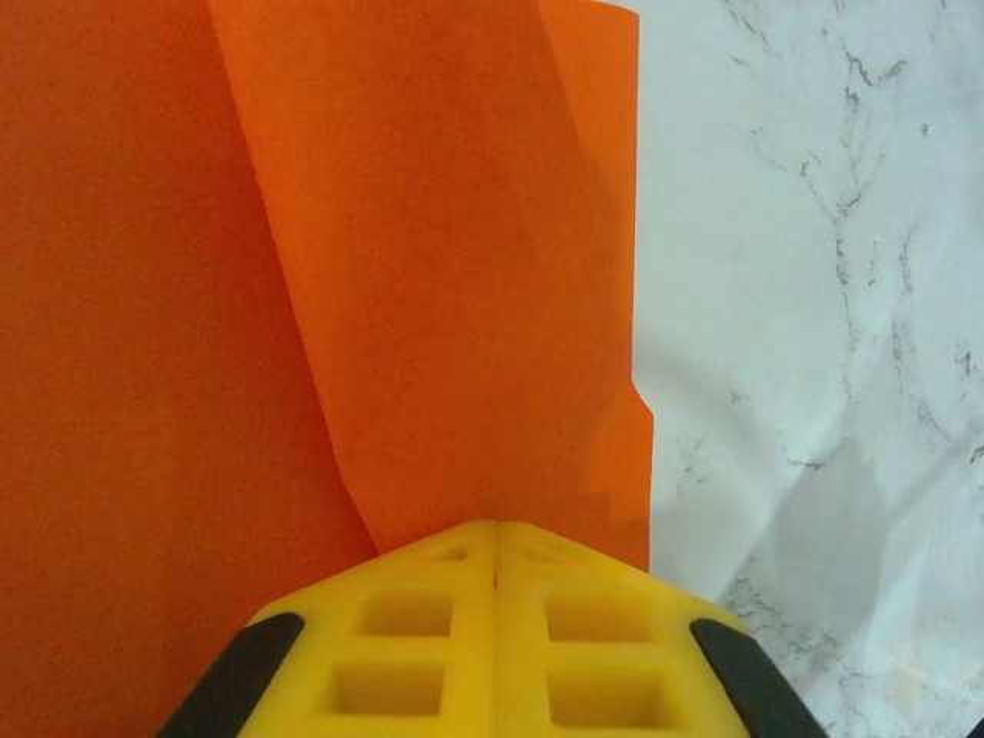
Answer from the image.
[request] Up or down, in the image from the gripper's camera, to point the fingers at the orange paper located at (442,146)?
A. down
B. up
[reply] B
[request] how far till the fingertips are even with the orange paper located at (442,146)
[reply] 1.2 centimeters
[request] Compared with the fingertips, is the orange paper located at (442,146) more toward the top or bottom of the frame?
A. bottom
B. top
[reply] B
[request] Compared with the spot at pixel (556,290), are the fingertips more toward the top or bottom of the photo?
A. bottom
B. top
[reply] A
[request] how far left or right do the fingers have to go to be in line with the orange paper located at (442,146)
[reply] left 0.7 centimeters
